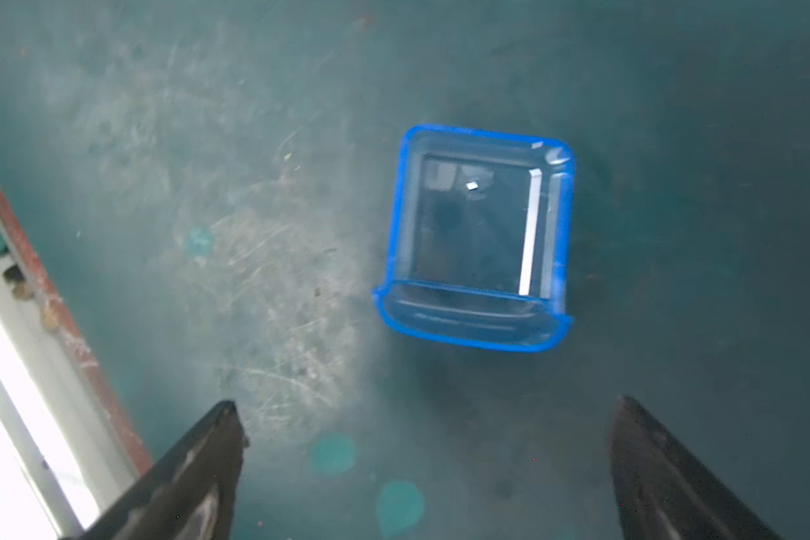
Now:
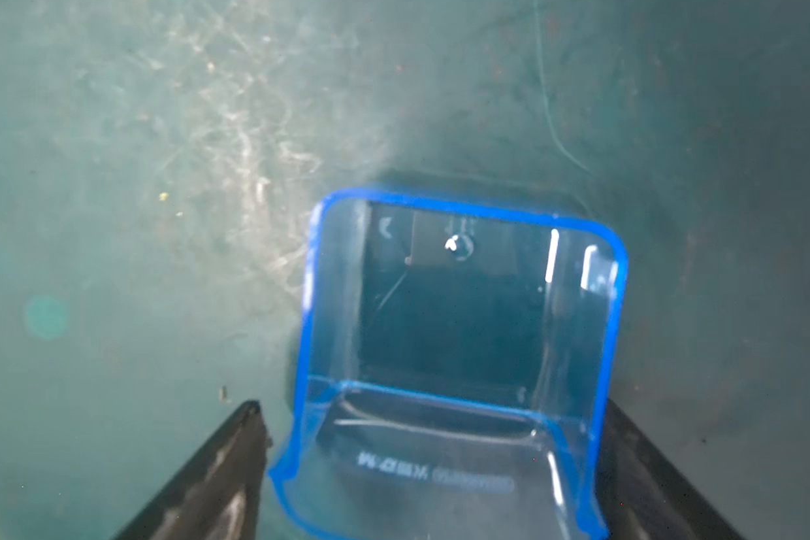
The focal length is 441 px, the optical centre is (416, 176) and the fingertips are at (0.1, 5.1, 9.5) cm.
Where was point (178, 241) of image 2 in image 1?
[294, 186]
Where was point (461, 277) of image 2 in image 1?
[478, 206]
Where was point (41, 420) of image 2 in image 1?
[182, 319]
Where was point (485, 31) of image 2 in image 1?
[489, 56]
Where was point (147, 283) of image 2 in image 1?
[270, 215]
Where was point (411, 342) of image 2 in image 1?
[446, 254]
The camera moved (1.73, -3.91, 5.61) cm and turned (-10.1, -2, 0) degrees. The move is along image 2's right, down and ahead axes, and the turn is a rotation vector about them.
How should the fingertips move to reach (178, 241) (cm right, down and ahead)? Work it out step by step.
Same point in image 1: (294, 186)
Lens distortion: small
Corrected for the turn = (294, 186) rotated by (10.1, 2, 0) degrees = (309, 108)
Disparity in y = 108 - 241 = -133 px
Pixels from centre = 108 - 176 = -68 px
Depth = (focal length * move down - pixels from centre * move ahead) / disparity = (441 * (-3.91) - (-68) * 5.61) / (-133) = (-1724.31 - (-381.48)) / (-133) = -1342.83 / (-133) = 10.1 cm
Right of the camera = (x - centre x) * depth / focal length = (178 - 416) * 10.1 / 441 = -5.5 cm
Down from the camera = (y - centre y) * depth / focal length = (241 - 176) * 10.1 / 441 = 1.5 cm
Offset = (right, down, depth) - fingertips = (-5.5, 1.5, 10.1) - (0.1, 5.1, 9.5) = (-5.6, -3.6, 0.6) cm
Between the fingers? no
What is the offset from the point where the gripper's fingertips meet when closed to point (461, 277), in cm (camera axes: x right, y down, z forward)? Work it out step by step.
Same point in image 1: (478, 206)
Lens distortion: small
Corrected for the turn = (478, 206) rotated by (10.1, 2, 0) degrees = (494, 128)
Disparity in y = 128 - 277 = -149 px
Pixels from centre = 128 - 176 = -48 px
Depth = (focal length * move down - pixels from centre * move ahead) / disparity = (441 * (-3.91) - (-48) * 5.61) / (-149) = (-1724.31 - (-269.28)) / (-149) = -1455.03 / (-149) = 9.8 cm
Right of the camera = (x - centre x) * depth / focal length = (461 - 416) * 9.8 / 441 = 1.0 cm
Down from the camera = (y - centre y) * depth / focal length = (277 - 176) * 9.8 / 441 = 2.2 cm
Offset = (right, down, depth) - fingertips = (1.0, 2.2, 9.8) - (0.1, 5.1, 9.5) = (0.9, -2.9, 0.3) cm
Between the fingers? no
